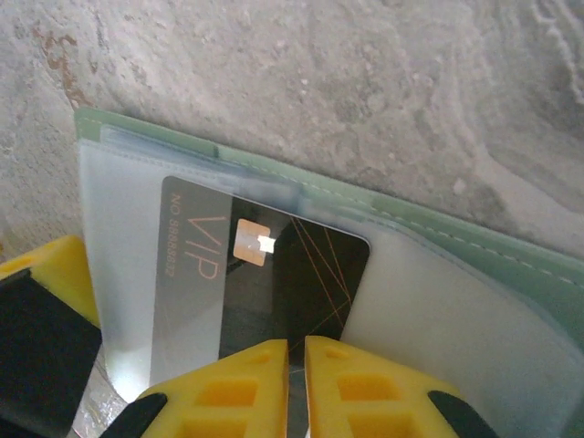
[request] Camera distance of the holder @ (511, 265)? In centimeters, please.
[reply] Roughly 6.8 centimeters from the viewpoint.
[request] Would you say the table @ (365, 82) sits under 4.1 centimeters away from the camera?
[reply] No
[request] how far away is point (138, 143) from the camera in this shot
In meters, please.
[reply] The depth is 0.113 meters.
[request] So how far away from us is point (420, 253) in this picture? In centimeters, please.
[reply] It's roughly 7.6 centimeters from the lens.
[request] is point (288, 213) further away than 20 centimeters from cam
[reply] No
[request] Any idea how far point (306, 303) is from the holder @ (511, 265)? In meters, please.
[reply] Around 0.047 meters.
